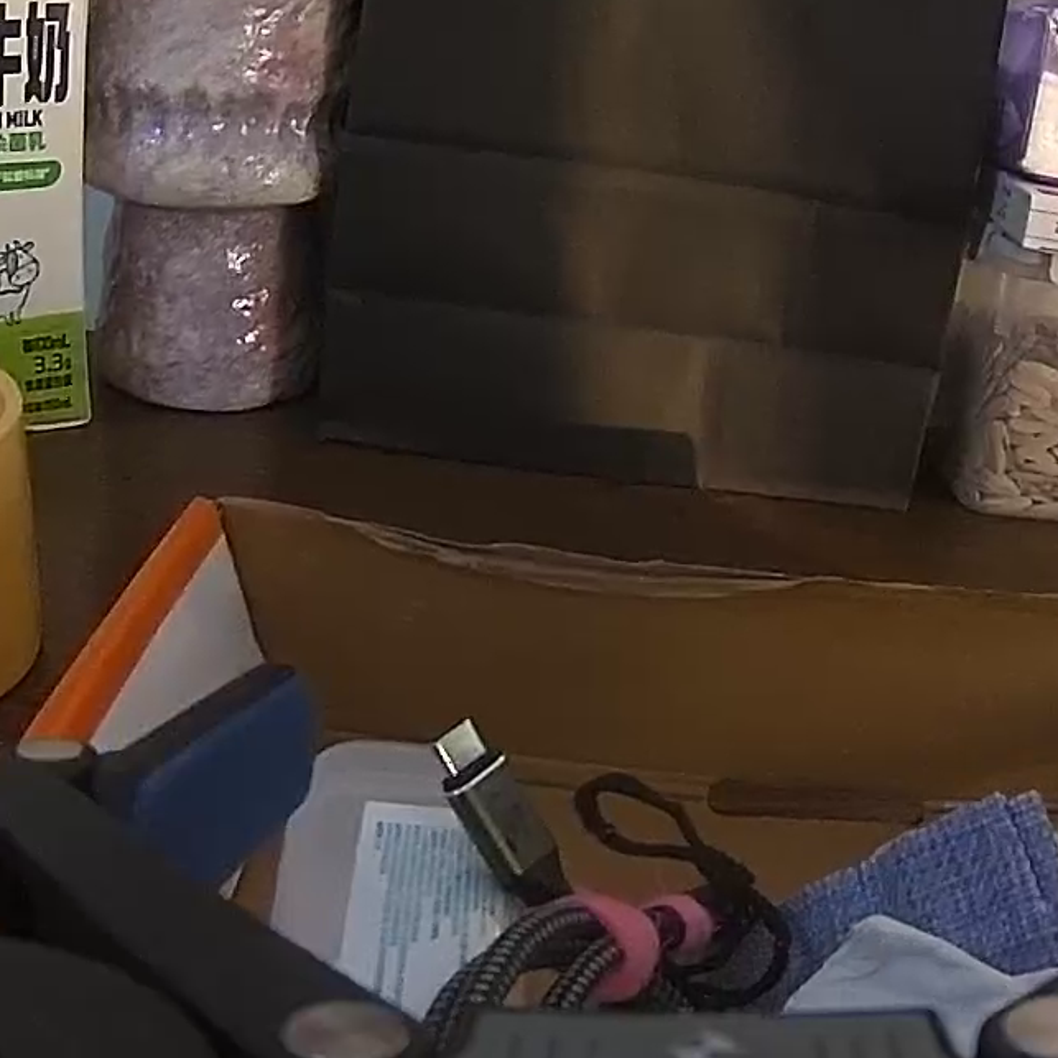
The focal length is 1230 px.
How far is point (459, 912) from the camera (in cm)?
17.6
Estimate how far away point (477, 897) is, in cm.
18.1
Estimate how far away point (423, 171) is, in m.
0.48
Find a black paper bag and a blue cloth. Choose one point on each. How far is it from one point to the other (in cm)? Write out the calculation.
Black paper bag: at (667, 124), depth ≈ 48.4 cm
Blue cloth: at (978, 874), depth ≈ 19.2 cm
Offset across the image ≈ 19.4 cm
Depth offset = 48.4 - 19.2 = 29.2 cm
Total distance = √(offset across the image² + depth offset²) = √(19.4² + 29.2²) = 35.1 cm
